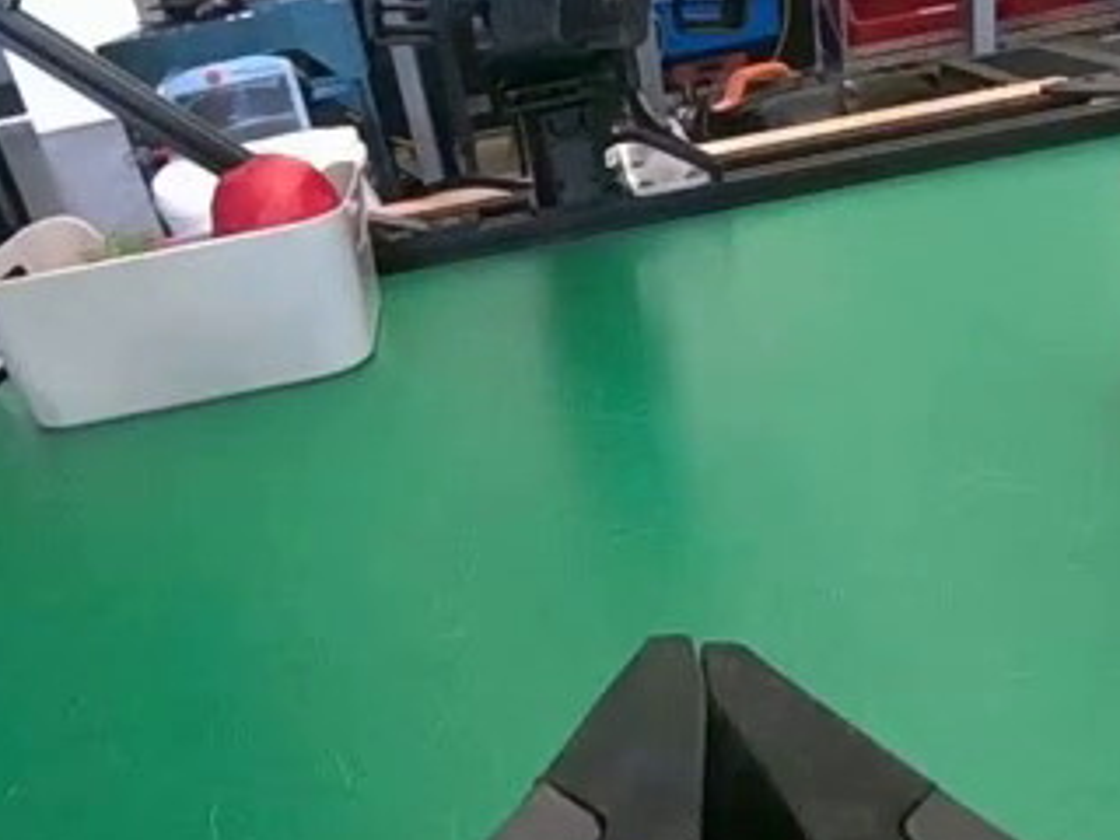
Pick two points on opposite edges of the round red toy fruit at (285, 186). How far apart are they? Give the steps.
True span ≈ 5.4 cm
Edges: (216, 199), (326, 179)
Apparent span = √((326 - 216)² + (199 - 179)²) = 112 px
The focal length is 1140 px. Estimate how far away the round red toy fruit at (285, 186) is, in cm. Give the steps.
Depth = focal length · true span / apparent span = 1140 · 5.4 / 112 = 55.0 cm
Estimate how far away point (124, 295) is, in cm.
54.2
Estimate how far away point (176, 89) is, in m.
2.550
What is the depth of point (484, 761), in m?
0.311
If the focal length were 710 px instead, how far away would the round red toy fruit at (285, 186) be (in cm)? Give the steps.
Depth = focal length · true span / apparent span = 710 · 5.4 / 112 = 34.2 cm
